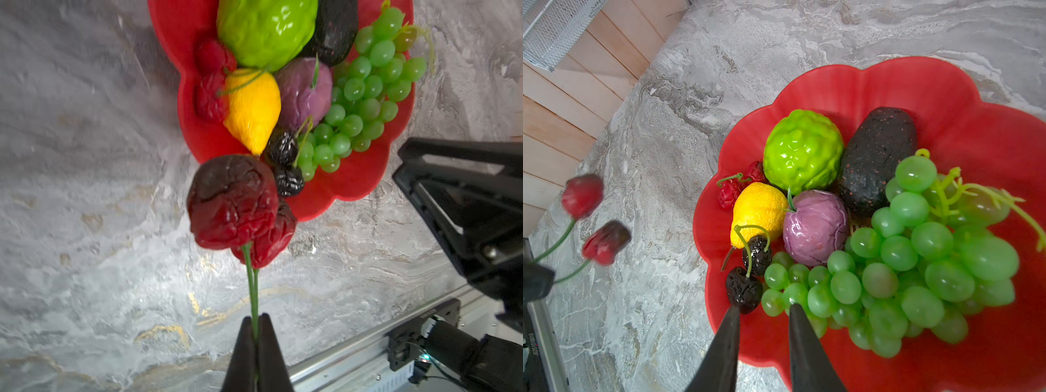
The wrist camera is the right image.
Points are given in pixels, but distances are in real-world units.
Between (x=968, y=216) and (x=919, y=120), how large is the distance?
0.100 metres

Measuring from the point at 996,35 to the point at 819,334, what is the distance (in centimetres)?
29.5

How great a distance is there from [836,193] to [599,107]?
0.631 m

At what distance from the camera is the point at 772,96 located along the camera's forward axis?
30.7 cm

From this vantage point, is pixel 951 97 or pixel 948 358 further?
pixel 951 97

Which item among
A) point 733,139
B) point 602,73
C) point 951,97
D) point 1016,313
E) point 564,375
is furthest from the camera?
point 602,73

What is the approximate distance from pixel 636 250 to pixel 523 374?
0.214 metres

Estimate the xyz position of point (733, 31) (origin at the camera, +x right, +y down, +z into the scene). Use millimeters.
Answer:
(-100, -299, 411)

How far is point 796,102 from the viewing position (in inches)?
9.08

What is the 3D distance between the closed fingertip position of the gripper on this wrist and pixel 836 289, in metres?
0.062

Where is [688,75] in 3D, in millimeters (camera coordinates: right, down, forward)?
(-193, -224, 415)

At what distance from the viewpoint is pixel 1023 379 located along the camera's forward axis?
110 mm

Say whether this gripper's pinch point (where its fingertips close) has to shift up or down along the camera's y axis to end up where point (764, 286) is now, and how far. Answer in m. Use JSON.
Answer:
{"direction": "down", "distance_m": 0.019}

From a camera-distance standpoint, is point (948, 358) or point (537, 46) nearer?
point (948, 358)

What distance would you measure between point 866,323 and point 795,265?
57 millimetres

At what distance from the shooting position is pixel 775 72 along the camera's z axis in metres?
0.322

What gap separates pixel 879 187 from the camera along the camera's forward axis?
0.517 feet

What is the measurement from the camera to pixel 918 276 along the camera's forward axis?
0.128 m

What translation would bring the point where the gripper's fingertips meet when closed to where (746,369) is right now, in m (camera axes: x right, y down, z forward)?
(-0.023, 0.094, 0.098)

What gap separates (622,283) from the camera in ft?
0.913

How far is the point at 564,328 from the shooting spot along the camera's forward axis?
287mm

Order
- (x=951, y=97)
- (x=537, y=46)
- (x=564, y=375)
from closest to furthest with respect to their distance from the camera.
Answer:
(x=951, y=97)
(x=564, y=375)
(x=537, y=46)

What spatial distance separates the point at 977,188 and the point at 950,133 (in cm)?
7.8

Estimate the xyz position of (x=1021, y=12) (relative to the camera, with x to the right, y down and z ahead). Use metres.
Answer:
(0.217, -0.159, 0.225)

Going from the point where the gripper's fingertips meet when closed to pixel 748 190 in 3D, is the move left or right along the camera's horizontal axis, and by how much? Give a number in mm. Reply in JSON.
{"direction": "left", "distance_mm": 22}

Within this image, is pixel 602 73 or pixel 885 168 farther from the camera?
pixel 602 73

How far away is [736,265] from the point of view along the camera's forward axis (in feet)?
0.645
